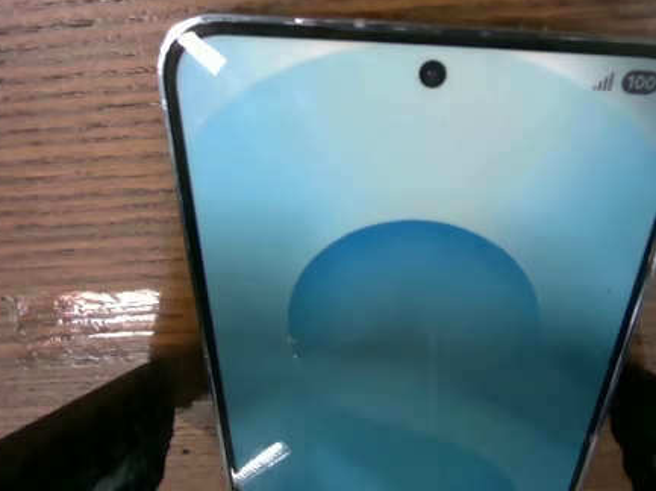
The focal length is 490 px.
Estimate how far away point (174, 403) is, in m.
0.098
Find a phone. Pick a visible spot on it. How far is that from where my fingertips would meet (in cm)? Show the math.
Where the fingertips would meet: at (397, 393), depth: about 9.5 cm
Phone: at (429, 170), depth: about 7.0 cm
Forward = object depth - fingertip depth = 7.0 - 9.5 = -2.5 cm
Right of the fingertips: about 0.5 cm
Down from the fingertips: about -4.1 cm
Distance = sqrt(forward^2 + right^2 + down^2) = sqrt((-2.5)^2 + 0.5^2 + (-4.1)^2) = 4.8 cm
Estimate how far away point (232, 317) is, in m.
0.081
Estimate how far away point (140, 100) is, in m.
0.074
